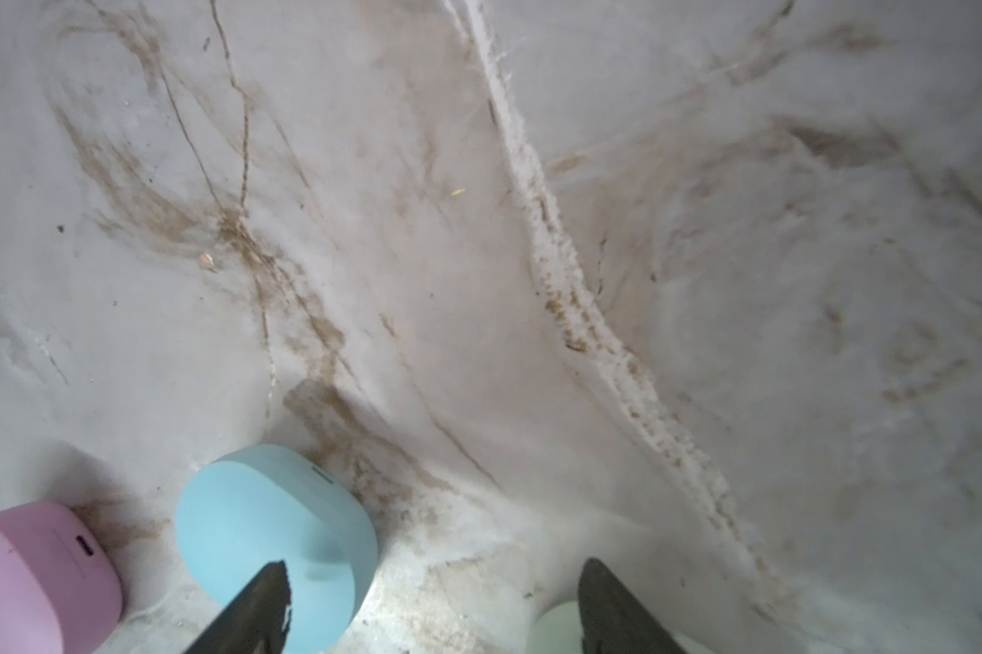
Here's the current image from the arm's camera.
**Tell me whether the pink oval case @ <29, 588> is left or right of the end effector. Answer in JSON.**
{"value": "left"}

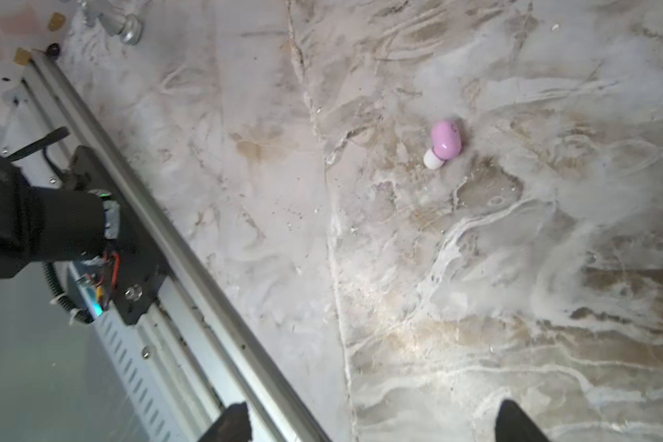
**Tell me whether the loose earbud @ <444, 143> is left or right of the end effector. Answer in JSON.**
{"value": "right"}

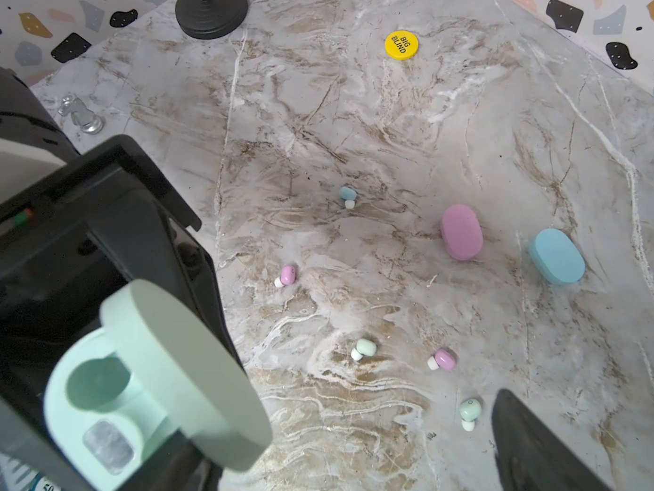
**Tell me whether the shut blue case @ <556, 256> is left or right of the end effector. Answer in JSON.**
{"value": "right"}

